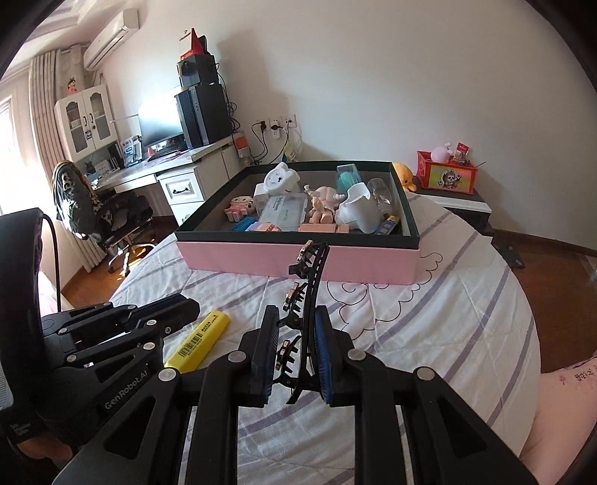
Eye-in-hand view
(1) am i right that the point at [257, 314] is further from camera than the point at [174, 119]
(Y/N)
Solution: N.
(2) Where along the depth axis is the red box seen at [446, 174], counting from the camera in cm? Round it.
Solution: 96 centimetres.
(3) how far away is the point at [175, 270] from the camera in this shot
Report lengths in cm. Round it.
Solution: 29 centimetres.
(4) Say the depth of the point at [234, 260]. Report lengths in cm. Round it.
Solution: 26 centimetres.
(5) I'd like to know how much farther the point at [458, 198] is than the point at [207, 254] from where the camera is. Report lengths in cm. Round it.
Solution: 68 centimetres.
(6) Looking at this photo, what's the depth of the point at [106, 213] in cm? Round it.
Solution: 126 centimetres.
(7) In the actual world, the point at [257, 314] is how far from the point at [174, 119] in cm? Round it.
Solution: 161 centimetres.
